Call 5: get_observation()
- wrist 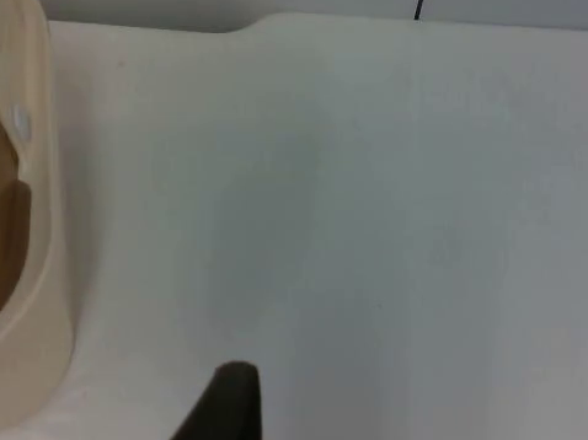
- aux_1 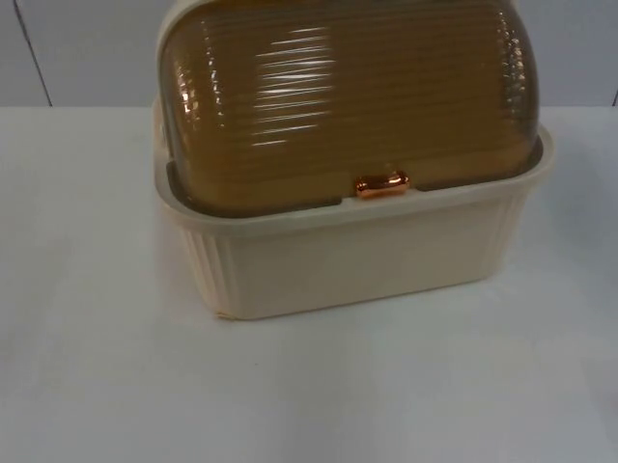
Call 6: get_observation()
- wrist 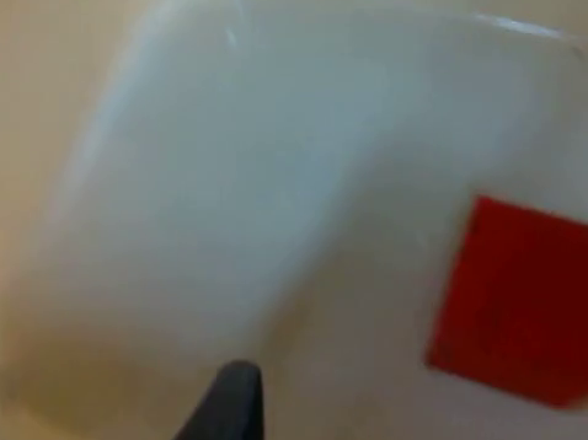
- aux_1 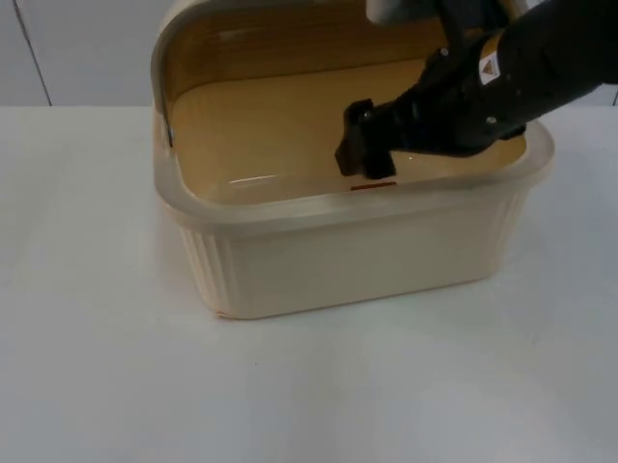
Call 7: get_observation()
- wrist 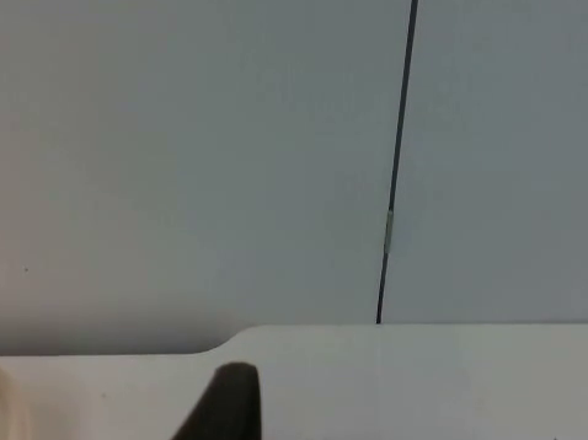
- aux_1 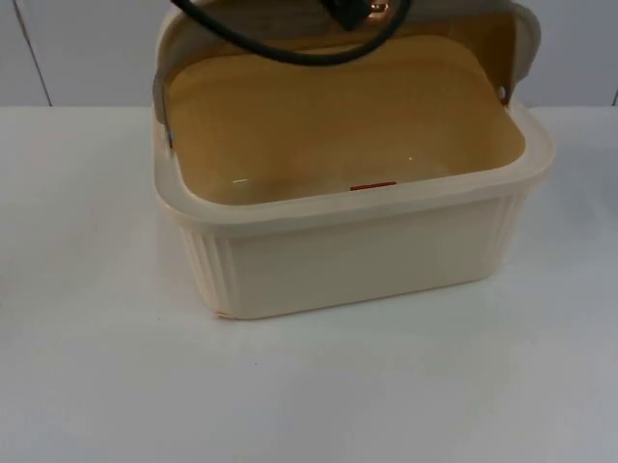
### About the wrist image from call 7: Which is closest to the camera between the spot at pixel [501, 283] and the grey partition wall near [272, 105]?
The nearer one is the grey partition wall near [272, 105].

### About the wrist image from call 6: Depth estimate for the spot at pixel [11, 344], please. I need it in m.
About 0.283 m from the camera.

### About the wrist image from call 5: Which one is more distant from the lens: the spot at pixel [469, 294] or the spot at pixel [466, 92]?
The spot at pixel [466, 92] is the farther one.

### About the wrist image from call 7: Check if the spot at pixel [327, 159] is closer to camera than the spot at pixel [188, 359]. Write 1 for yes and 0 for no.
1

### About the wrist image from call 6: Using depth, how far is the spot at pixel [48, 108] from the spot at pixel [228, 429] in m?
It's about 0.231 m.

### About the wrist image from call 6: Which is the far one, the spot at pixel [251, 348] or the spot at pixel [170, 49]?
I think the spot at pixel [170, 49].

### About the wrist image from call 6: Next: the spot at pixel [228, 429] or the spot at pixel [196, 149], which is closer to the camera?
The nearer one is the spot at pixel [228, 429].

